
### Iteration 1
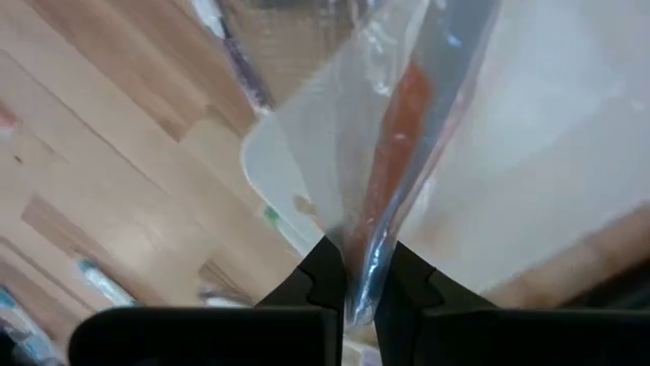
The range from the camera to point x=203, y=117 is 9.6 inches.
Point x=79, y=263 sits 12.4 inches from the camera.

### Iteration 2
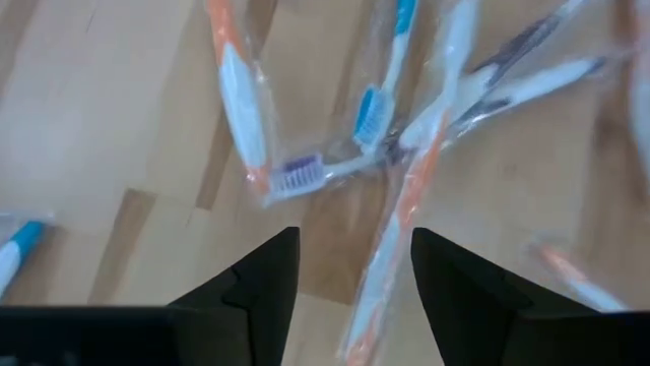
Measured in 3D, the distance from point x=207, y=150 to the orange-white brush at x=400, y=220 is 3.9 inches.
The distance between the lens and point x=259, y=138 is 5.5 inches.

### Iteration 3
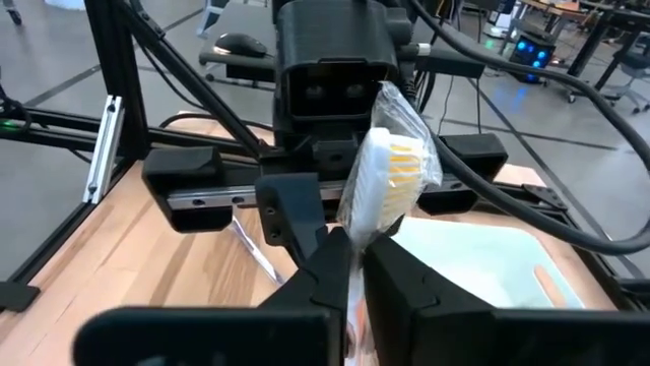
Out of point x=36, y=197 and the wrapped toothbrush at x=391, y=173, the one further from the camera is point x=36, y=197.
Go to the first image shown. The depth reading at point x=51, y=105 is 10.2 inches.
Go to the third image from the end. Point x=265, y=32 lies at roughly 8.5 inches from the camera.
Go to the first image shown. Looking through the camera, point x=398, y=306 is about 2.7 inches away.
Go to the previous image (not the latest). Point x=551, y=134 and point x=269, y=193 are 5.8 inches apart.
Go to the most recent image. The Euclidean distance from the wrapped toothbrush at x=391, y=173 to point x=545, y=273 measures 15.7 inches.
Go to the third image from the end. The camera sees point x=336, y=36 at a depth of 8.2 inches.
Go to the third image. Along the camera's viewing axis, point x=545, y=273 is 15.1 inches out.
